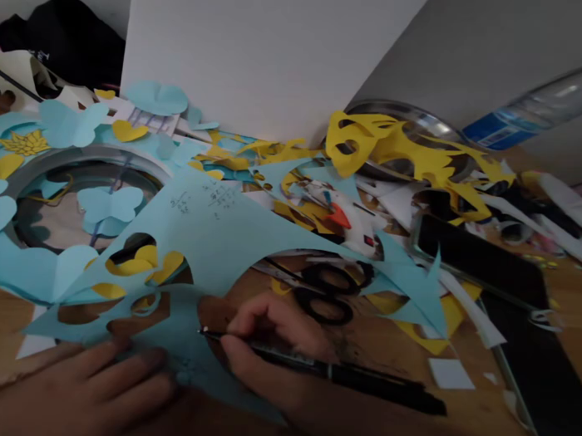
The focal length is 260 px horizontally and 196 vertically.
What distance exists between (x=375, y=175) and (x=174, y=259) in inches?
12.80

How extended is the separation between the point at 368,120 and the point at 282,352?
0.34 m

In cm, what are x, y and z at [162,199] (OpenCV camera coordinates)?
(-9.4, -1.7, 18.2)

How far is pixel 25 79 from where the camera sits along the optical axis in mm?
198

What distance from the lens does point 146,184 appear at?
0.23m

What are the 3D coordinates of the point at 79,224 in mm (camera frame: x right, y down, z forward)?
(-167, 11, 175)

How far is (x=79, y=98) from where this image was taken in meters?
0.22

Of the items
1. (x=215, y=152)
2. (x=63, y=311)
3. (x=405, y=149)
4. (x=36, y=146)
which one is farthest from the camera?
(x=405, y=149)

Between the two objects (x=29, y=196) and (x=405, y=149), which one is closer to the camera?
(x=29, y=196)

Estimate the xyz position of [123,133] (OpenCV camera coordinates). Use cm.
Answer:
(-13.9, -9.5, 18.7)

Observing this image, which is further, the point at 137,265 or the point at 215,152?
the point at 215,152

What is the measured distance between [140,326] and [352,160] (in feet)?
1.03

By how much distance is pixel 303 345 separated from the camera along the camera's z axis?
188 mm

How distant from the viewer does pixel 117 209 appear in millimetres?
190

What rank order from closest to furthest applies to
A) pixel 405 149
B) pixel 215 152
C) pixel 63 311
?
pixel 63 311 < pixel 215 152 < pixel 405 149

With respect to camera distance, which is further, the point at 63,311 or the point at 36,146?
the point at 63,311

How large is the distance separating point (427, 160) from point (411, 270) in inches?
6.48

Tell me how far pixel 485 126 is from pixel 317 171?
25.6 centimetres

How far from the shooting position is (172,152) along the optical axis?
0.698 feet

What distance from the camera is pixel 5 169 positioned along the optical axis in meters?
0.13

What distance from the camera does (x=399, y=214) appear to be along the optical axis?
1.272 feet

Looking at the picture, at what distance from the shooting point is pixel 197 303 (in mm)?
224

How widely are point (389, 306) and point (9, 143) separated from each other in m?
0.39
